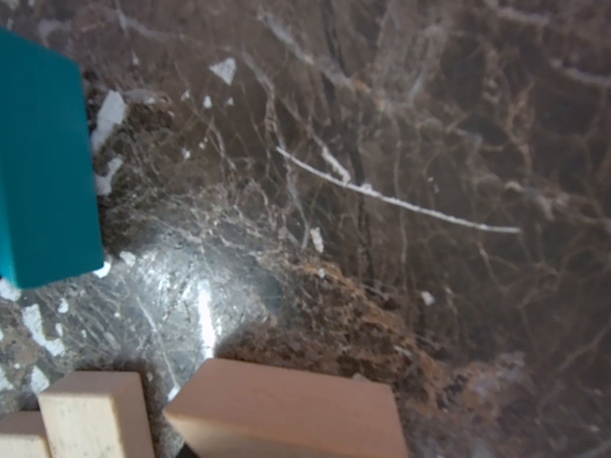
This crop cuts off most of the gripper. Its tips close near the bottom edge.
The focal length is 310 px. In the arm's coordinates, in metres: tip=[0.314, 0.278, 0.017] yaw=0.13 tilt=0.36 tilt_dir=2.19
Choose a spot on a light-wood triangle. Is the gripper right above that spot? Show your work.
Light-wood triangle: at (289, 432)
Spot straight below the gripper: (284, 436)
Offset right in the picture ≈ 0.005 m
Offset up in the picture ≈ 0.018 m
Picture right, in the arm's axes = (cos(yaw), sin(yaw)) = (cos(0.13), sin(0.13)) = (0.992, 0.130)
Picture up, in the arm's axes = (-sin(yaw), cos(yaw)) = (-0.130, 0.992)
Move = offset right × picture right + offset up × picture up = 0.005 × (0.992, 0.130) + 0.018 × (-0.130, 0.992) = (0.003, 0.019) m
Goal = tip + move = (0.314, 0.278) + (0.003, 0.019) = (0.317, 0.297) m
Distance to move = √(0.003² + 0.019²) = 0.019 m
Lined up (within 0.02 m)? 0.019 < 0.02, so yes
